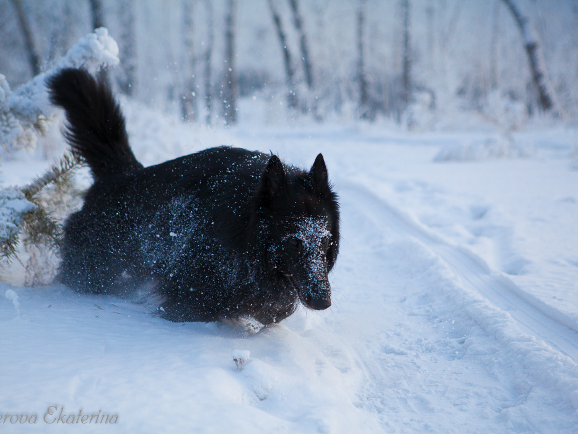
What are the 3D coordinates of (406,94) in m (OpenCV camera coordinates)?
(6.65, -6.95, 20.51)

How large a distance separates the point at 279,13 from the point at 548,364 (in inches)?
775

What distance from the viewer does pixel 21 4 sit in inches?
538

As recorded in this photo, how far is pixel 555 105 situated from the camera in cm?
1352

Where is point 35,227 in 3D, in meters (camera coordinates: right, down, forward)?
(-2.06, 0.08, 2.93)

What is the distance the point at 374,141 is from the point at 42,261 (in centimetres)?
1126

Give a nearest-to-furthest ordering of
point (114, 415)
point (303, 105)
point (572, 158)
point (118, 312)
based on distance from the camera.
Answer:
1. point (114, 415)
2. point (118, 312)
3. point (572, 158)
4. point (303, 105)

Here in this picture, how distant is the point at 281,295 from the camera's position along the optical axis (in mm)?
2527

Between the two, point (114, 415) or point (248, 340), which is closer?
point (114, 415)

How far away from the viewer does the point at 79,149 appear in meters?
3.17

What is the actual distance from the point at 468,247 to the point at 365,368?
222 cm

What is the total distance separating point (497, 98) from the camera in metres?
11.9

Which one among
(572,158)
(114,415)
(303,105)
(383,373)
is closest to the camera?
(114,415)

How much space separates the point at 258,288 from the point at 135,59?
17.7 metres

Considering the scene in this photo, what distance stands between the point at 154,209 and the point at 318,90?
60.5 ft

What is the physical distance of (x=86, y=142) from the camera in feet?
10.4

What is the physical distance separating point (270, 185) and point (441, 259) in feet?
7.03

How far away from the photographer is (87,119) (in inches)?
123

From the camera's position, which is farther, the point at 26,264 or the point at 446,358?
the point at 26,264

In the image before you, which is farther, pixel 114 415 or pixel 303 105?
pixel 303 105

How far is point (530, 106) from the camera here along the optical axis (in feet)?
88.5

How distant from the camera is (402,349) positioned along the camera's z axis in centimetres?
246

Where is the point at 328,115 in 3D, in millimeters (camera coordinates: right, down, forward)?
(2206, -5680, 20112)
